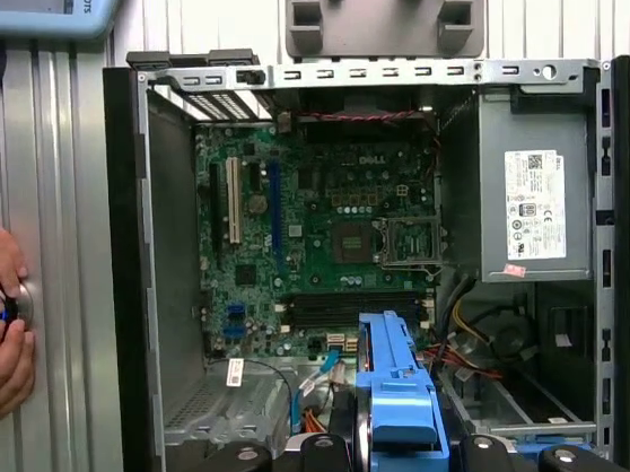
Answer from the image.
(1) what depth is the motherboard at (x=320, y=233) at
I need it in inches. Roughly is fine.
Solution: 18 inches
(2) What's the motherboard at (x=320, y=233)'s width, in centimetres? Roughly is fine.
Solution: 25 centimetres
